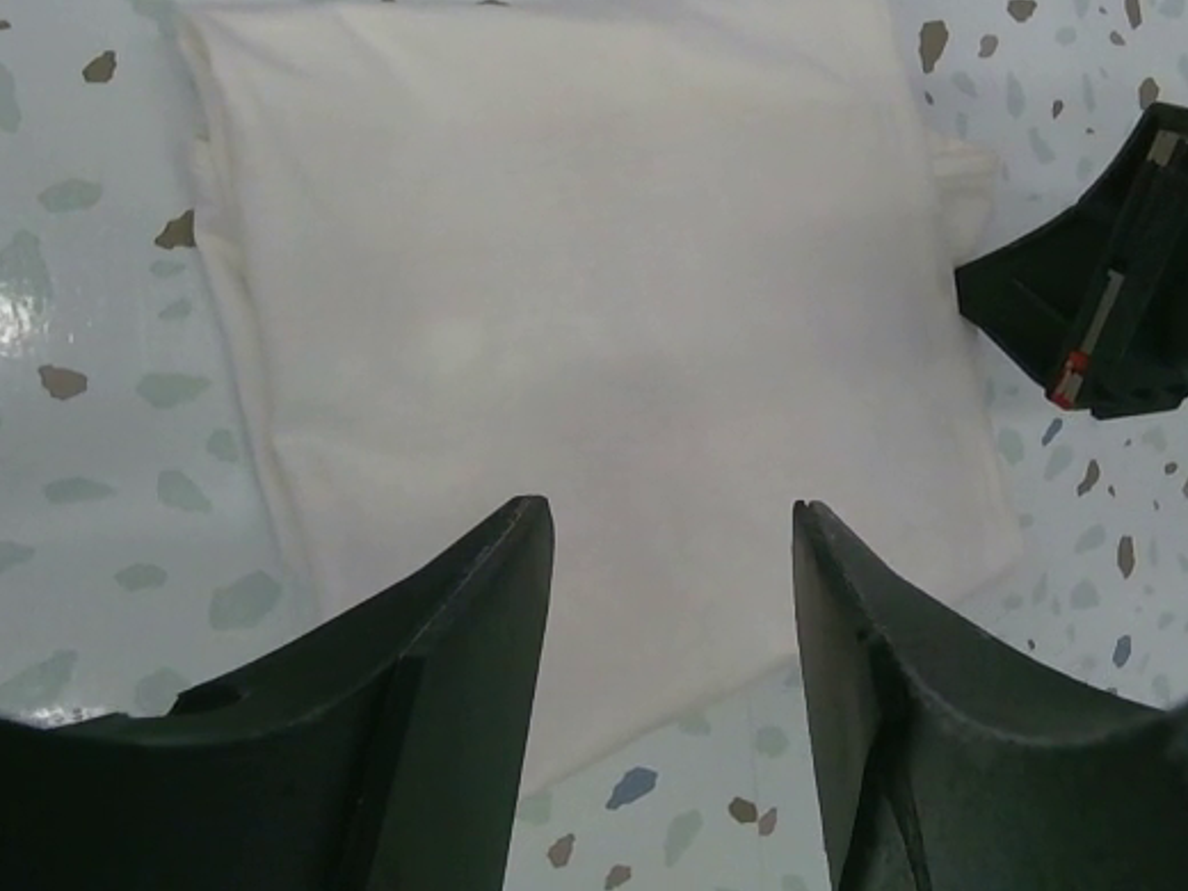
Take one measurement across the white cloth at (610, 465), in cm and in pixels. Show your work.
Actual size: about 25.2 cm
Endpoints: (580, 2), (629, 736)
Size in the image = sqrt((629 - 580)^2 + (736 - 2)^2) = 736 px
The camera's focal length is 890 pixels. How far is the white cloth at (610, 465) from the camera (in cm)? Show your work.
Depth = focal length * actual size / size in the image = 890 * 25.2 / 736 = 30.5 cm
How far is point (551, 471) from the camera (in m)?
0.295
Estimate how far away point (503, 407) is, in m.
0.288
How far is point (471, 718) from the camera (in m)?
0.096
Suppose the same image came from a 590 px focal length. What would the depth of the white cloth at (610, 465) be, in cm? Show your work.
Depth = focal length * actual size / size in the image = 590 * 25.2 / 736 = 20.2 cm
